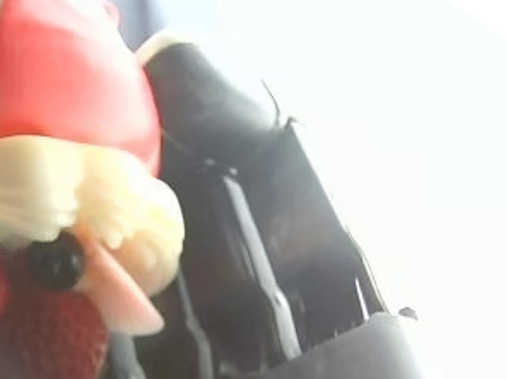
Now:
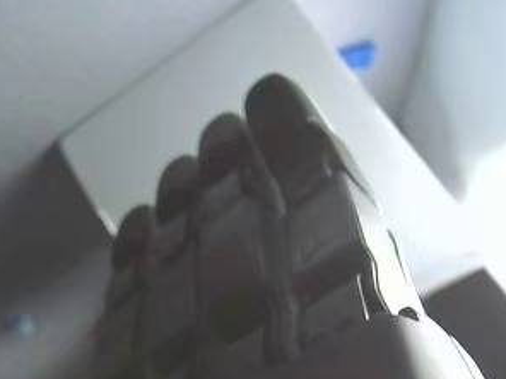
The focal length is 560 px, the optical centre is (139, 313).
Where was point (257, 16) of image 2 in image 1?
out of view
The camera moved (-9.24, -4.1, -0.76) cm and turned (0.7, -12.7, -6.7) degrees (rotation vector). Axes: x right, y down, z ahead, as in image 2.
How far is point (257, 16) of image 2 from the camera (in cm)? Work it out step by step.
Match in image 1: out of view, so can't triangulate
Depth by eye ≈ 28.5 cm
